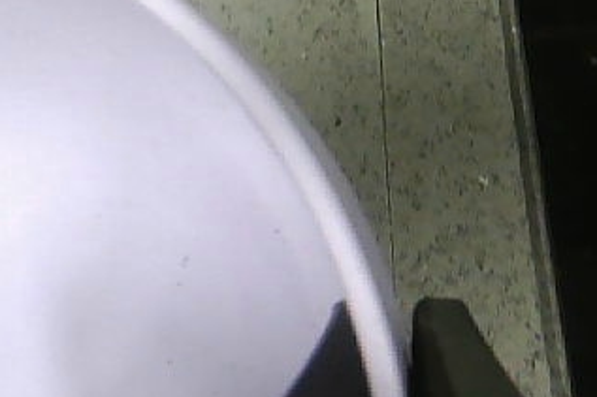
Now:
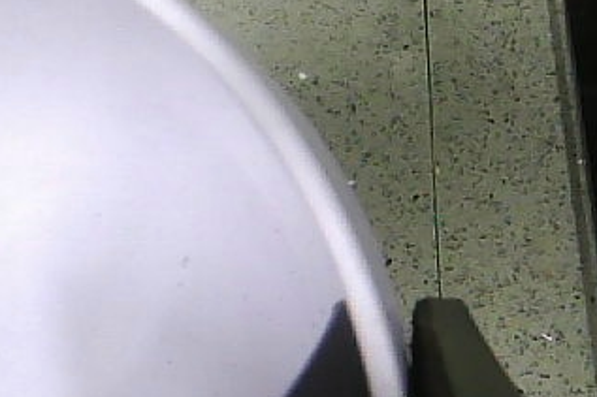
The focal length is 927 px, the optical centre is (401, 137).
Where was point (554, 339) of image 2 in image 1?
[489, 178]
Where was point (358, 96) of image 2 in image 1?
out of view
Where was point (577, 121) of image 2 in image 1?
out of view
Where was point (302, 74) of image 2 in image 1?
out of view
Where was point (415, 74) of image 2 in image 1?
out of view
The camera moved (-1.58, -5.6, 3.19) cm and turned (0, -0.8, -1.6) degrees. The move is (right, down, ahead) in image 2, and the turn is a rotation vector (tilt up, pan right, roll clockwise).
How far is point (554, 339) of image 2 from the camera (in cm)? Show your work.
Same point in image 1: (489, 178)
Lens distortion: small
Without the rotation = (489, 178) rotated by (0, 0.8, 1.6) degrees = (501, 181)
Parallax in y = 181 − 339 = -158 px
Pixels from centre = 181 − 137 = 44 px
Depth = (focal length × move down − pixels from centre × move ahead) / parallax = (927 × (-5.6) − 44 × 3.19) / (-158) = (-5191.2 − 140.36) / (-158) = -5331.56 / (-158) = 33.7 cm
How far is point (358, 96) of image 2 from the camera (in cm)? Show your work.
Same point in image 1: out of view, so can't triangulate
Estimated depth ≈ 39.0 cm
